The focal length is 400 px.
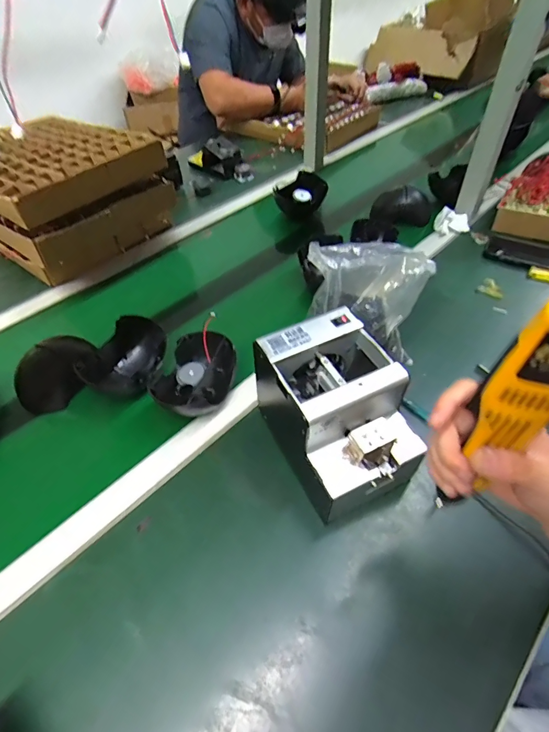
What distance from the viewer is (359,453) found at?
1.339 ft

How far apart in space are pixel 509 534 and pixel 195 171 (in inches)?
44.36

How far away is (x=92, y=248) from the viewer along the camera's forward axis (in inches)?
30.51

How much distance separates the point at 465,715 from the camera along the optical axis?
33.8 cm

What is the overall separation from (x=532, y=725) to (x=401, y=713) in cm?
13.0

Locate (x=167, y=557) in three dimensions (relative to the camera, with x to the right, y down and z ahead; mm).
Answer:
(-121, 217, 452)

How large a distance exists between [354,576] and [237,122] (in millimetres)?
1313

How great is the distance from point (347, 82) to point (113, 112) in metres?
1.53

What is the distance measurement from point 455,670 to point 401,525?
134mm

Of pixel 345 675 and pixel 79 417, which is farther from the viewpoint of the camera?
pixel 79 417

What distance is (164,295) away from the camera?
1003mm

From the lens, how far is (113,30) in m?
2.09

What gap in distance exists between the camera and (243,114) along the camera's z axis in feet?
4.10

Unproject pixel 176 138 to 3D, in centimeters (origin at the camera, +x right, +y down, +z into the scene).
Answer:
(-39.9, -92.9, 162.9)

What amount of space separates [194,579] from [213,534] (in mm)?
52

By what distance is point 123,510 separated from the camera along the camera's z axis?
18.67 inches

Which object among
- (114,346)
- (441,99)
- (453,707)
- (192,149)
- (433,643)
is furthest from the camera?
(441,99)

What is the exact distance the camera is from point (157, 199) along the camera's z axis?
0.78 m

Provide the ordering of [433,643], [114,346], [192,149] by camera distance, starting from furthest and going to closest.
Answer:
[192,149]
[114,346]
[433,643]

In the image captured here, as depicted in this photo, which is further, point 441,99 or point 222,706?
point 441,99

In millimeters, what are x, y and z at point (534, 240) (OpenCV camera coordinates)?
(541, -261, 828)

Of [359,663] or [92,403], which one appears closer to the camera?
[359,663]

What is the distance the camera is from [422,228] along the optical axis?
0.92m
